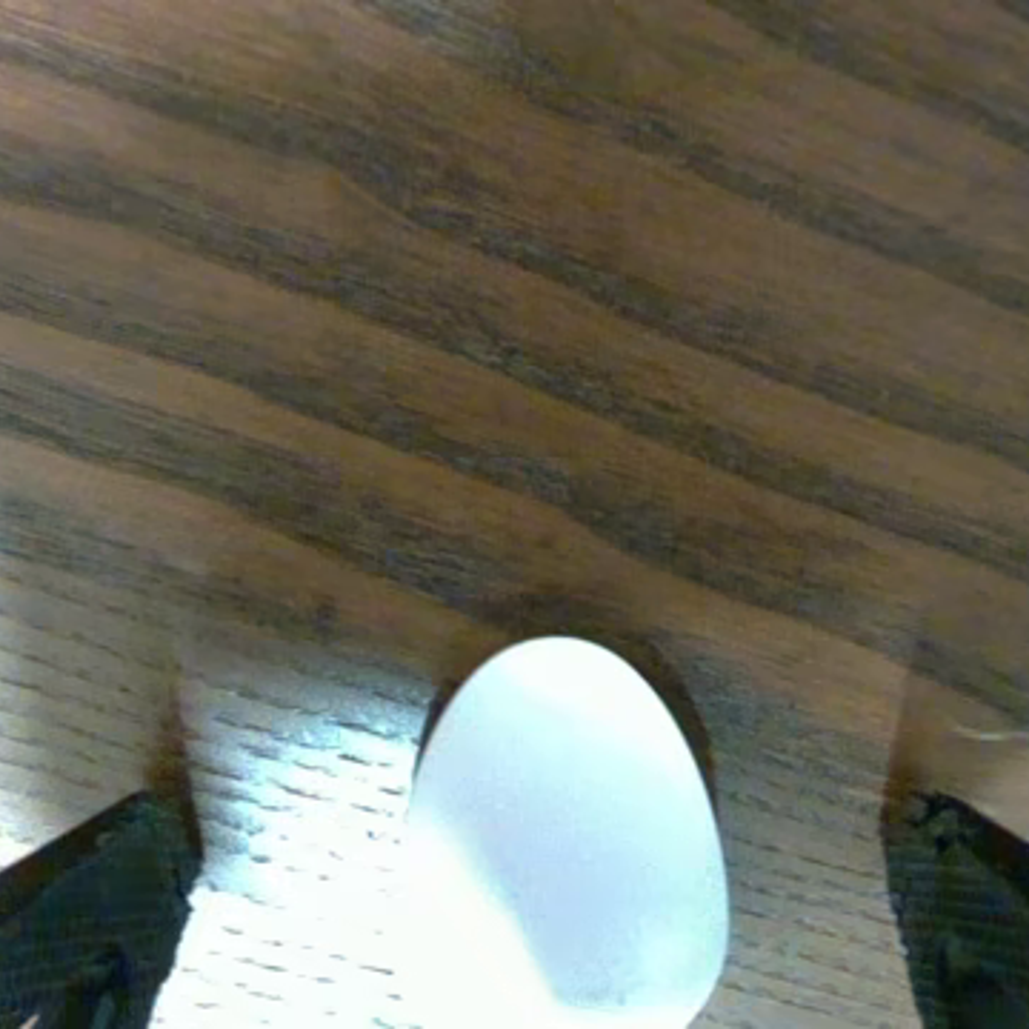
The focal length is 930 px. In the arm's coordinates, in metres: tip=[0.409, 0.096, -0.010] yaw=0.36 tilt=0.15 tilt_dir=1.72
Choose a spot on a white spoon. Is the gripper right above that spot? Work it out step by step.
White spoon: at (564, 913)
Spot straight below the gripper: (521, 845)
Error right in the picture ≈ 0.005 m
Error up in the picture ≈ -0.007 m
Picture right, in the arm's axes = (cos(yaw), sin(yaw)) = (cos(0.36), sin(0.36)) = (0.936, 0.352)
Picture up, in the arm's axes = (-sin(yaw), cos(yaw)) = (-0.352, 0.936)
Move = error right × picture right + error up × picture up = 0.005 × (0.936, 0.352) + (-0.007) × (-0.352, 0.936) = (0.007, -0.005) m
Target = tip + move = (0.409, 0.096) + (0.007, -0.005) = (0.416, 0.091) m
Distance to move = √(0.007² + (-0.005)²) = 0.009 m
Lined up (within 0.02 m)? 0.009 < 0.02, so yes
